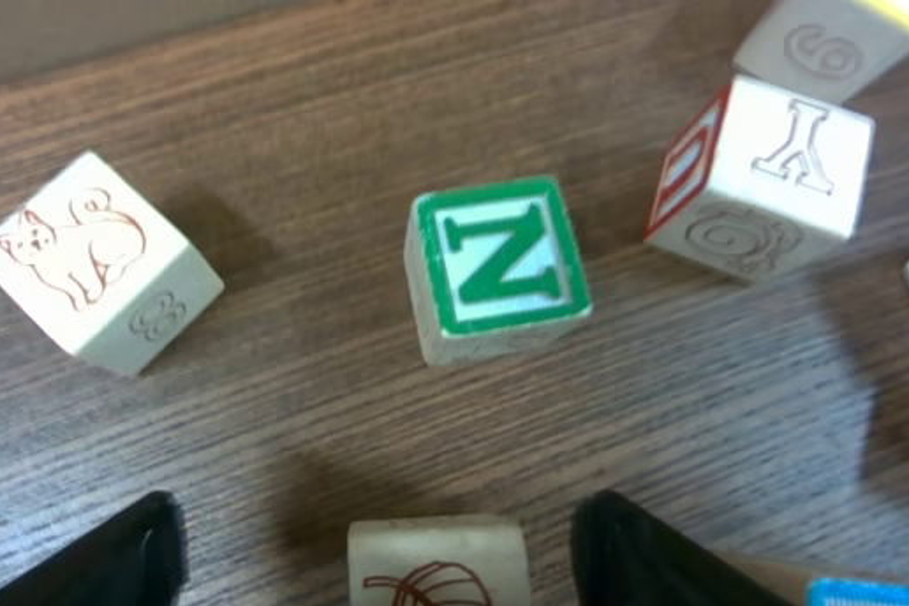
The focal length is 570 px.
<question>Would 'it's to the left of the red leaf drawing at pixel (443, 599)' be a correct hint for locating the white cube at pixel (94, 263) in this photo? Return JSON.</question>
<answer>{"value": "yes"}</answer>
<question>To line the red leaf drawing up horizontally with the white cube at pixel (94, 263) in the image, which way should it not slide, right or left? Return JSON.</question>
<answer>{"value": "right"}</answer>
